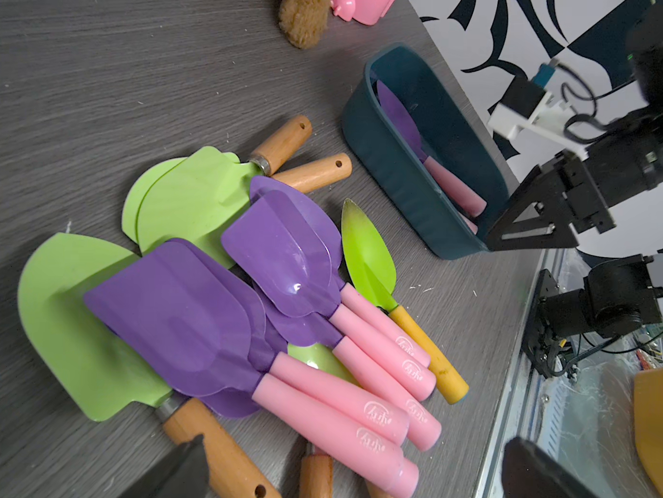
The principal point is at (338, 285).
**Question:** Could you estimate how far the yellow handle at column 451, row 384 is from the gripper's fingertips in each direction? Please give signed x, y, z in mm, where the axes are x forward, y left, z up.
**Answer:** (203, -95, -41)

